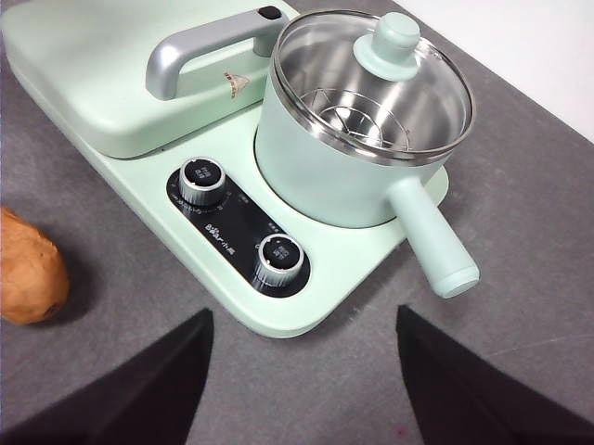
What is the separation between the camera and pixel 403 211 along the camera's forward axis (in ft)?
0.972

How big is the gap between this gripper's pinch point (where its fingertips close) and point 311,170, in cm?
18.9

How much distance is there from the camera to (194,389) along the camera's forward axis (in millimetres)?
105

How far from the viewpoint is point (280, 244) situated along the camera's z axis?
11.70 inches

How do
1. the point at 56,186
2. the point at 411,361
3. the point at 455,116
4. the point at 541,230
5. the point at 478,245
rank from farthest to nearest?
the point at 541,230
the point at 478,245
the point at 56,186
the point at 455,116
the point at 411,361

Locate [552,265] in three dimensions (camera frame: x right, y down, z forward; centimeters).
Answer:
(27.0, 4.9, 45.8)

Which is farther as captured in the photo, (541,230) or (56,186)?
(541,230)

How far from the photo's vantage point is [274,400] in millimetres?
309

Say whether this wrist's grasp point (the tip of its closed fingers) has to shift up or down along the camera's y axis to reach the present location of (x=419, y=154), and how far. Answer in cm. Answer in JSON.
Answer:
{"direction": "up", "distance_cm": 7.5}

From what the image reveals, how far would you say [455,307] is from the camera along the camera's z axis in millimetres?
396

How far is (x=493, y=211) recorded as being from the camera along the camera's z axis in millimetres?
481

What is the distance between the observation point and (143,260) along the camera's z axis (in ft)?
1.124

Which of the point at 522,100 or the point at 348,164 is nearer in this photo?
the point at 348,164

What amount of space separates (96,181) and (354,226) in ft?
0.755

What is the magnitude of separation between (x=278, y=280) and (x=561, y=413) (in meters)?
0.229

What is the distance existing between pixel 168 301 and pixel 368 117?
231mm

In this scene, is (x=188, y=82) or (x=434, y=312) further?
(x=434, y=312)

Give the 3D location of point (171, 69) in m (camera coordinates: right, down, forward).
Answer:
(-0.097, -0.111, 0.307)

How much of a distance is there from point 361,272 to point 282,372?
98mm

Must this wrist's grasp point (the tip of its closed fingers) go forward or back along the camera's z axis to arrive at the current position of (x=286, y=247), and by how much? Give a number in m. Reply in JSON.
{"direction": "forward", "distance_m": 0.174}

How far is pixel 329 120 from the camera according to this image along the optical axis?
14.45 inches

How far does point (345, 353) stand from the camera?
1.126ft

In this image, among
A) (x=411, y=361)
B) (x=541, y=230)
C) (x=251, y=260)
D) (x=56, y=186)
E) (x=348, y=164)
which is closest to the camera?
(x=411, y=361)

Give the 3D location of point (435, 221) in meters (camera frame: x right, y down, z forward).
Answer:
(0.089, 0.000, 0.285)

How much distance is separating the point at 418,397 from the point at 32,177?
1.221 feet

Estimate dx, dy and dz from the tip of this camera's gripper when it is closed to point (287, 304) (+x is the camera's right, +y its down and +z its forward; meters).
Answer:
(-0.013, 0.029, 0.170)

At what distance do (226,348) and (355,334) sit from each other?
10.8 centimetres
